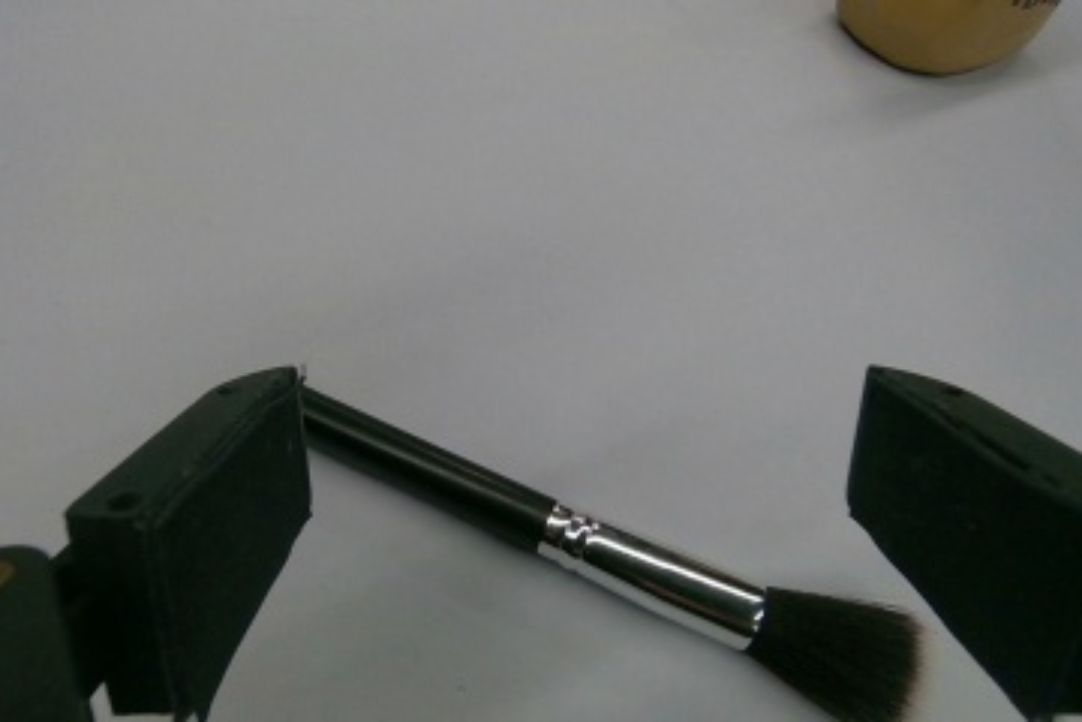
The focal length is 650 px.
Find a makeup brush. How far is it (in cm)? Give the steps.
Position in the image: (837, 645)
Opposite edges: (396, 486), (914, 681)
Span in pixels = √((914 - 396)² + (681 - 486)²) = 553 px
Physical span ≈ 11.3 cm
Depth = focal length · physical span / span in pixels = 650 · 11.3 / 553 = 13.3 cm
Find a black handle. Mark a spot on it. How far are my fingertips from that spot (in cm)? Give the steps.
Where the fingertips would meet: pixel (567, 404), depth ≈ 11.4 cm
Black handle: pixel (470, 488), depth ≈ 14.5 cm
Ahead = object depth - fingertip depth = 14.5 - 11.4 = 3.1 cm
Right of the fingertips ≈ -1.9 cm
Down from the fingertips ≈ 2.1 cm
Straight-line distance = √(ahead² + right² + down²) = √(3.1² + (-1.9)² + 2.1²) = 4.2 cm
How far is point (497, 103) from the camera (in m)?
0.24
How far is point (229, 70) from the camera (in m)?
0.24
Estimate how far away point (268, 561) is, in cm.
8.2
